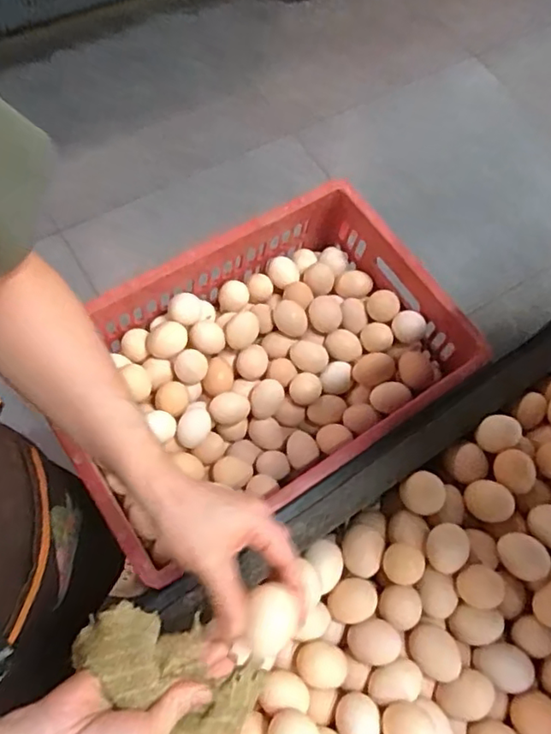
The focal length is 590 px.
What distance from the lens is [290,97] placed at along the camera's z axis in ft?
7.147

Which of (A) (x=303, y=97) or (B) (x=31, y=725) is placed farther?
(A) (x=303, y=97)

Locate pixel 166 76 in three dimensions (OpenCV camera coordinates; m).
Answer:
(-0.372, -0.986, 2.017)

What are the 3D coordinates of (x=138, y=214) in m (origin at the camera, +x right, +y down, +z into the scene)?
(-0.403, -0.446, 1.731)

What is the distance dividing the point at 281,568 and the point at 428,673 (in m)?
0.252

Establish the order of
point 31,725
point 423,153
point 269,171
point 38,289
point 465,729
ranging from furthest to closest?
1. point 423,153
2. point 269,171
3. point 465,729
4. point 38,289
5. point 31,725

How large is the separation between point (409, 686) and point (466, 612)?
0.091 m

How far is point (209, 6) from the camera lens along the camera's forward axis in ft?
7.034

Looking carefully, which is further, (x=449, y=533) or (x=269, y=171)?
(x=269, y=171)

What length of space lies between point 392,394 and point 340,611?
274 millimetres

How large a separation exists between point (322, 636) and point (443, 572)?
0.136 metres

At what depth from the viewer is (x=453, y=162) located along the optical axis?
2.013 meters

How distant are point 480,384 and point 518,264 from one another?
1453 mm

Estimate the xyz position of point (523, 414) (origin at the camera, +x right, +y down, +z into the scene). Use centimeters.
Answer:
(28.5, 5.4, 69.2)

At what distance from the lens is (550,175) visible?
1.999 meters

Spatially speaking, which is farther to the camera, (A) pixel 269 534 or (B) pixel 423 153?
(B) pixel 423 153

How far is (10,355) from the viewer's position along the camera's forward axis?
0.416 meters

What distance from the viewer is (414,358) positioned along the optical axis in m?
0.765

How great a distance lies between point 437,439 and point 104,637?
382 millimetres

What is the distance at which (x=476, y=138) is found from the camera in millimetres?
2065

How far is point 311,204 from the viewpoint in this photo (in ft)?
2.512

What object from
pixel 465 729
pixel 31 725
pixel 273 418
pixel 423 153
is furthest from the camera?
pixel 423 153

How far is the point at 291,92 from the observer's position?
7.129 feet
